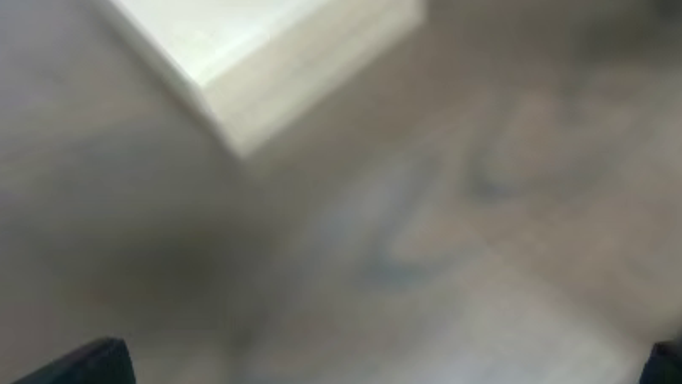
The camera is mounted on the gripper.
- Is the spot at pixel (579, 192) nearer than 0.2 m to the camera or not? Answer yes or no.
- No.
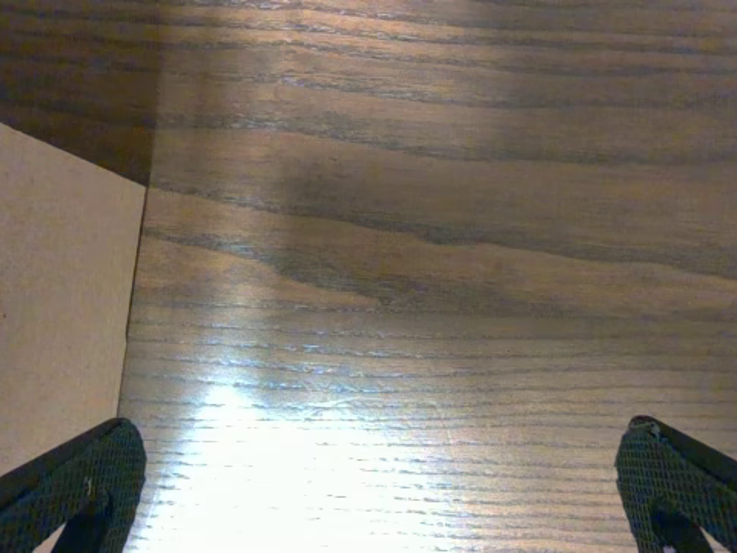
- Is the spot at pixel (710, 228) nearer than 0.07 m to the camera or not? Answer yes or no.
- No.
